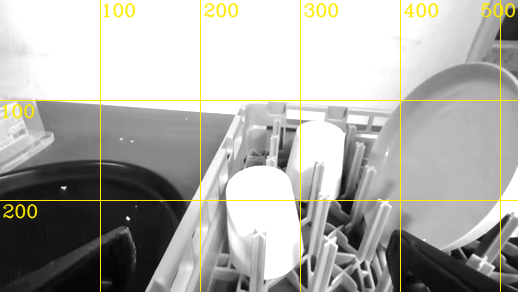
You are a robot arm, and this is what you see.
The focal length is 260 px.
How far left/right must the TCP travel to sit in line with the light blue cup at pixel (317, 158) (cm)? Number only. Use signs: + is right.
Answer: 7.1
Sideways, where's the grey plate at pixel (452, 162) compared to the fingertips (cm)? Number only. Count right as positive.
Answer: 18.0
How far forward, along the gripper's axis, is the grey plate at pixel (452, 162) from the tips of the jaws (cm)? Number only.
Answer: 14.1
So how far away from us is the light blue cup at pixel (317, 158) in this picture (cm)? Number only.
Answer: 31.1
